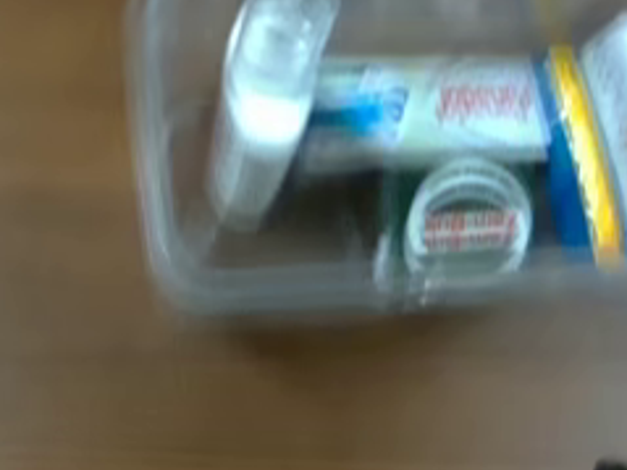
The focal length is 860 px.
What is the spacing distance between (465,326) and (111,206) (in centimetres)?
17.5

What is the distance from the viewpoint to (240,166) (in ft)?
1.097

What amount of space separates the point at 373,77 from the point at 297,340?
0.127m

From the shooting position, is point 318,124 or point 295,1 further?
point 318,124

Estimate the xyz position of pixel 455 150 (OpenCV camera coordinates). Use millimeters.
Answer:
(63, -39, 404)

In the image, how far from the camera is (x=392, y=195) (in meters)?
0.389

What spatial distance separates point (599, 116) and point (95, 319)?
248 mm

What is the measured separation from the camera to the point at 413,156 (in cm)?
40.0

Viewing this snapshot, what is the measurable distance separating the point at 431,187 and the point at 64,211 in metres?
0.166

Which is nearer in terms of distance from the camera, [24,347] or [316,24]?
[316,24]

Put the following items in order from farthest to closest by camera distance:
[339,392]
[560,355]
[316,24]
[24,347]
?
[560,355] → [339,392] → [24,347] → [316,24]

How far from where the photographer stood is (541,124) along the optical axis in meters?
0.423

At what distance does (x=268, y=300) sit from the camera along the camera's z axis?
396 millimetres

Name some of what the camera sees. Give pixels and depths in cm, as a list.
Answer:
- container [179,240]: 39.5 cm

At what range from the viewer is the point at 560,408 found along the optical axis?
0.416 meters

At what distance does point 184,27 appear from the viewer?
340 mm

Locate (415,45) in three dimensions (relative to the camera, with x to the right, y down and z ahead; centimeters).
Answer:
(4.7, -9.1, 41.9)

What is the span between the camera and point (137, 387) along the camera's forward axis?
14.58 inches
